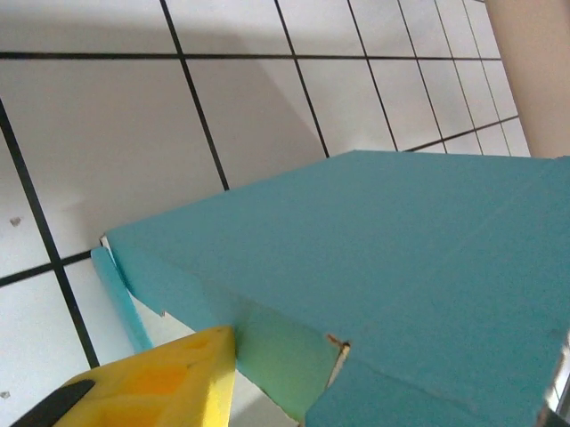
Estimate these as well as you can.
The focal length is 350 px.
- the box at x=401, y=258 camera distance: 4 inches
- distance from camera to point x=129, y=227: 6 inches
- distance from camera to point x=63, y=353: 6 inches
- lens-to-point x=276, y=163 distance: 10 inches
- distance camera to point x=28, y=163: 6 inches
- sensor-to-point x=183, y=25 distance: 9 inches
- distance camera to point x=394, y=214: 5 inches
